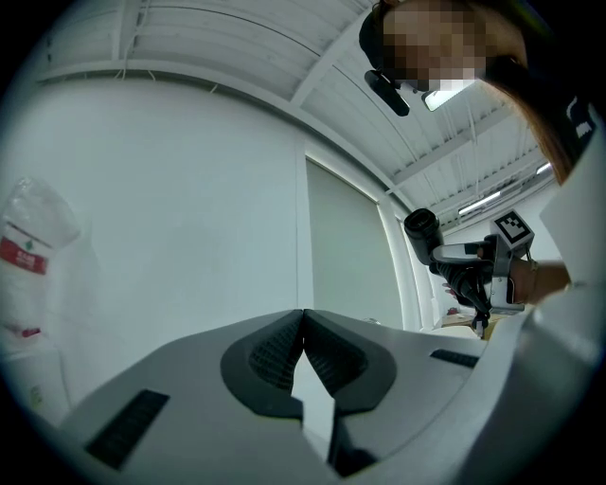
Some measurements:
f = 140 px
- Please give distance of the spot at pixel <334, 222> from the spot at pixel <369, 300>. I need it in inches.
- The estimated distance from the spot at pixel <369, 300> to the spot at pixel <334, 222> is 35.0 in.
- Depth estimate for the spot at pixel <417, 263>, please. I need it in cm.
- The spot at pixel <417, 263> sits 251.1 cm from the camera.
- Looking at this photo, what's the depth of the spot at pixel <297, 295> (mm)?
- The spot at pixel <297, 295> sits 679 mm from the camera.
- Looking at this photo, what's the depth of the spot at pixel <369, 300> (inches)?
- From where the picture was taken, the spot at pixel <369, 300> is about 52.4 in away.
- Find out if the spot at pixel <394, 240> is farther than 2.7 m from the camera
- No.
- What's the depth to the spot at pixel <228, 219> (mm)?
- The spot at pixel <228, 219> lies at roughly 615 mm from the camera.
